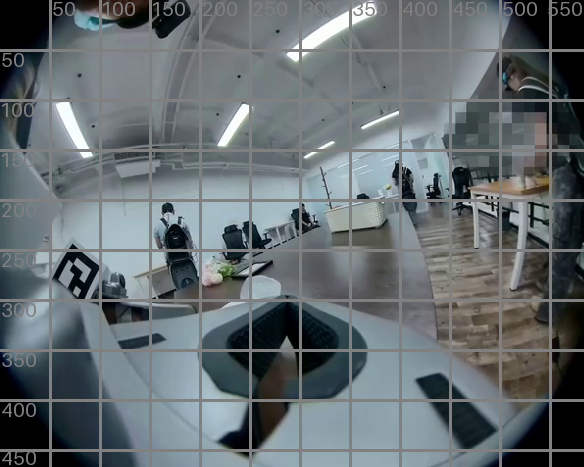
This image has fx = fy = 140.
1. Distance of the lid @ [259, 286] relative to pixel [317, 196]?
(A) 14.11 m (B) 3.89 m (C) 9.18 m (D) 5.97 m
(D)
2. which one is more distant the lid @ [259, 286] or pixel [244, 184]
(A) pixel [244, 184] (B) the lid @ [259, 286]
(A)
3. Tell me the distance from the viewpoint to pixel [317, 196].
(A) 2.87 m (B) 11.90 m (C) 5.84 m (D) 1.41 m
(C)
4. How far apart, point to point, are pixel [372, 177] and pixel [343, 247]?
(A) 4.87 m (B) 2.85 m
(A)
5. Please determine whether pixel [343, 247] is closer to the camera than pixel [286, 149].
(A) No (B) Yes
(B)
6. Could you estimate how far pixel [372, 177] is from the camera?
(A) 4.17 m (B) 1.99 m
(A)
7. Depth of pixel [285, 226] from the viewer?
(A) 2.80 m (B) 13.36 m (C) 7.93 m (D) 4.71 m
(D)
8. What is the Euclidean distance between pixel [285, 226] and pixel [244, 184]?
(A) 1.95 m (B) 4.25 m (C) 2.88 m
(A)
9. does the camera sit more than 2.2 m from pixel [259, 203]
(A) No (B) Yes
(B)
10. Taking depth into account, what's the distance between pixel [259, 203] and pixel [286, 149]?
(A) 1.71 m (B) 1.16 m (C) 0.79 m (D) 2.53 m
(D)
